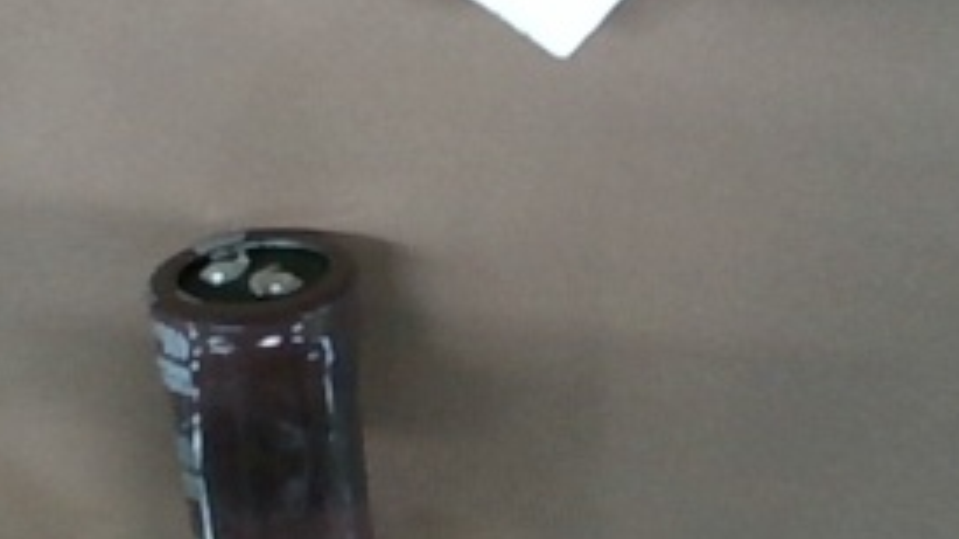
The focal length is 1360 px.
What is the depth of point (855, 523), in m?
0.212
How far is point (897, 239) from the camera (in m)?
0.197
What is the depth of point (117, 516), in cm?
22.0
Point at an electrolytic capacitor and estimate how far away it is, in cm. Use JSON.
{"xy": [274, 470], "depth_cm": 18.4}
